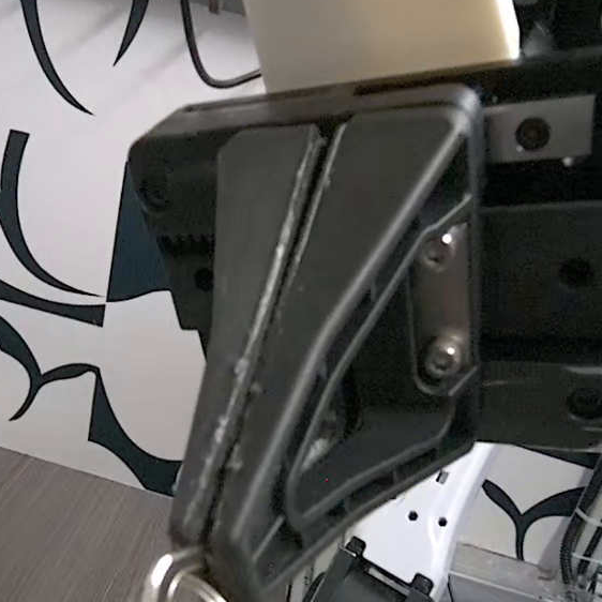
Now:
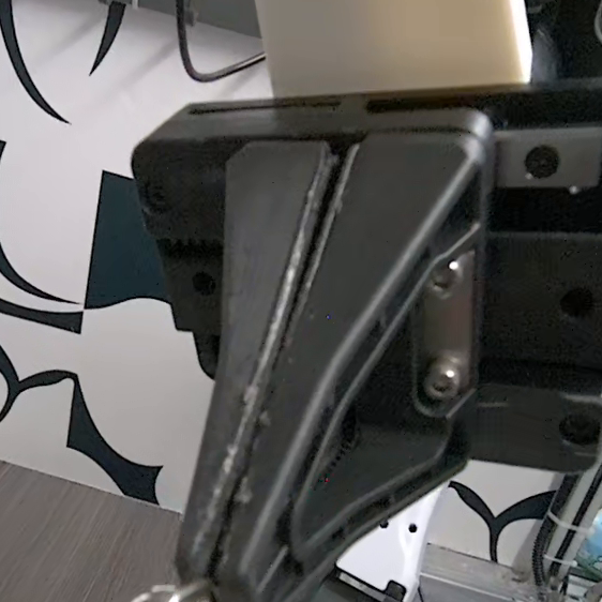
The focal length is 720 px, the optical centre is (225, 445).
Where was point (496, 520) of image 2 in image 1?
[523, 516]
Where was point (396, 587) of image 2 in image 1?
[423, 580]
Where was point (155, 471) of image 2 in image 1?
[176, 466]
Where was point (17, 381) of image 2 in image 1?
[39, 375]
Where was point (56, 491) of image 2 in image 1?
[77, 484]
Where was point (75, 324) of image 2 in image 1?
[97, 316]
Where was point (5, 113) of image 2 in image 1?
[29, 104]
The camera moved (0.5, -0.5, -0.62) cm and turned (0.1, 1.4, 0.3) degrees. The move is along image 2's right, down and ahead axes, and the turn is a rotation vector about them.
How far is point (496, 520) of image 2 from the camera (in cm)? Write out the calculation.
Same point in image 1: (523, 516)
Lens distortion: small
Corrected for the turn = (523, 516) rotated by (-0.1, -1.4, -0.3) degrees = (503, 515)
Shift in x = 503 - 496 = 7 px, too small to triangulate
Depth ~ 79.4 cm
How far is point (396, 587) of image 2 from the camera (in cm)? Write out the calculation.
Same point in image 1: (423, 580)
Lens distortion: small, but non-square pixels can throw off triangulation
Depth ~ 45.5 cm
